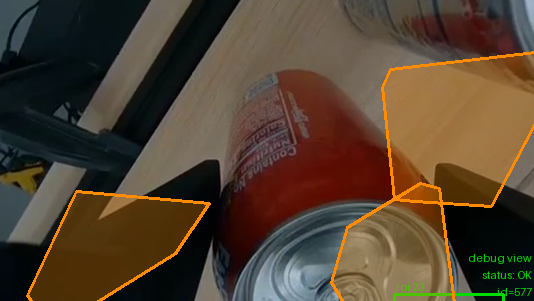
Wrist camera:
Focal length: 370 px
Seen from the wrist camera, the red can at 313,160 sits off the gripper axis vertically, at 1.7 centimeters up.
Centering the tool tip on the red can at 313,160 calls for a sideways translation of 0.8 centimeters left.
